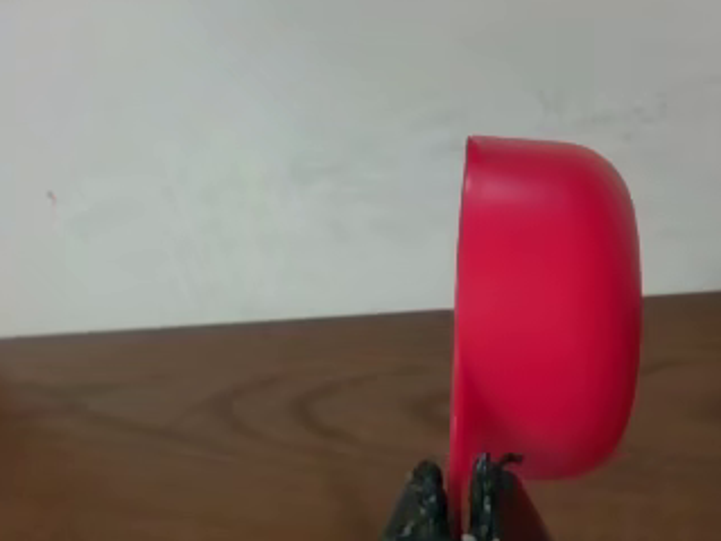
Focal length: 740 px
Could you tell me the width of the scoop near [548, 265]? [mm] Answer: 27 mm
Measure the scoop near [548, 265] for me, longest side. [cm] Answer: 5.1 cm
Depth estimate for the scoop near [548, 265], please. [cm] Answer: 10.3 cm
